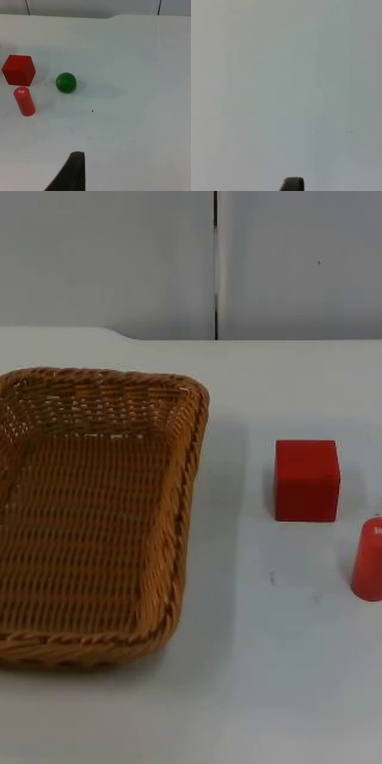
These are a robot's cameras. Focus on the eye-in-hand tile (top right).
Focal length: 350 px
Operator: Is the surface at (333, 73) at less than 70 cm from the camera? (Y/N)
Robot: Y
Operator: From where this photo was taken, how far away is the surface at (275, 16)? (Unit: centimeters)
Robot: approx. 58.6 cm
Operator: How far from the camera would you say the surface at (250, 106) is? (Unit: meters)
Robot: approx. 0.486 m
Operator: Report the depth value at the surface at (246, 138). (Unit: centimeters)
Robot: approx. 45.7 cm
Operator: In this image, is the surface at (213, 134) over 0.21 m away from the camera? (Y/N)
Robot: Y
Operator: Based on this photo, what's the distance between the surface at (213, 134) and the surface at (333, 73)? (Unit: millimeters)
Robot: approx. 184 mm
